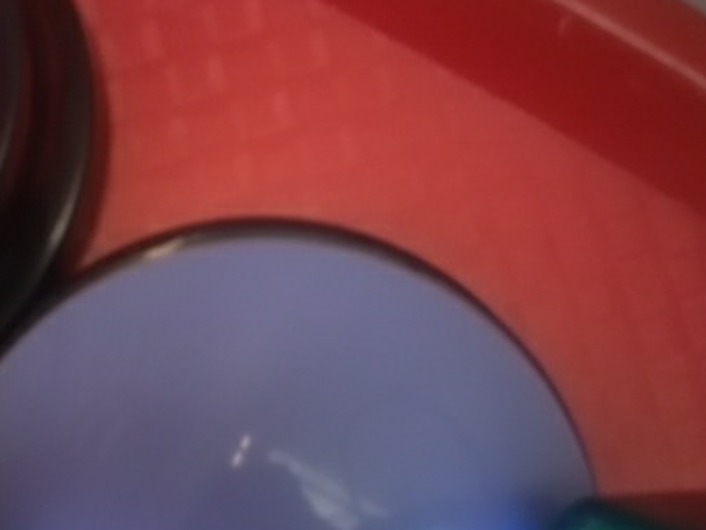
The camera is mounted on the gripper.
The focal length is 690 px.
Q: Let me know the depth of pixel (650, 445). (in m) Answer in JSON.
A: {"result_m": 0.105}
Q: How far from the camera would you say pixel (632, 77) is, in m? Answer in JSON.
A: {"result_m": 0.103}
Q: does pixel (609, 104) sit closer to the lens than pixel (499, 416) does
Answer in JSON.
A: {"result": false}
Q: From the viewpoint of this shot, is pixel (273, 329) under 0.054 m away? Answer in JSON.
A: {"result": false}
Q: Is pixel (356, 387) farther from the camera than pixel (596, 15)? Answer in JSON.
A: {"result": false}
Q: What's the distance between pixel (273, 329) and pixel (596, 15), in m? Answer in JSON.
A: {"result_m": 0.065}
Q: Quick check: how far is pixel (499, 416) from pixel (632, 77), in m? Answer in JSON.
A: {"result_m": 0.058}
